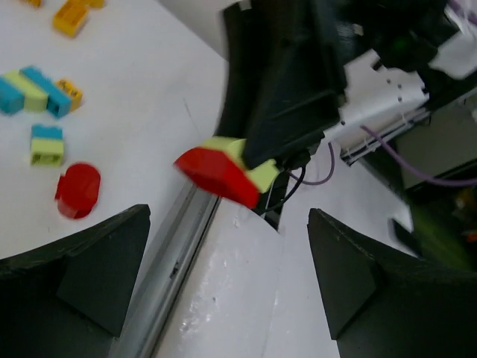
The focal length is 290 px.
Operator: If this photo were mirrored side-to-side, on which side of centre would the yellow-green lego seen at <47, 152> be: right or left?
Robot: Right
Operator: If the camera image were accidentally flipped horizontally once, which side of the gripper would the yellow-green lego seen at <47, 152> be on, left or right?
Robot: Right
